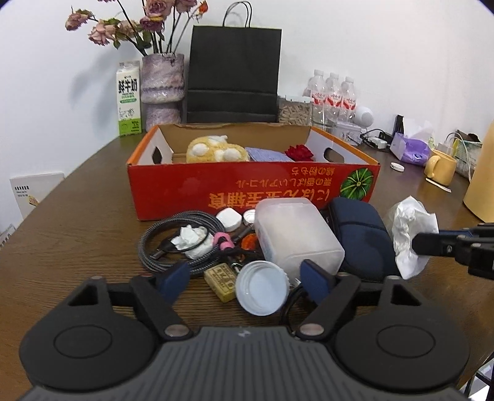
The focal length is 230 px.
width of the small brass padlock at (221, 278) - 0.9 inches.
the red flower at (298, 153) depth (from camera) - 16.9 inches.
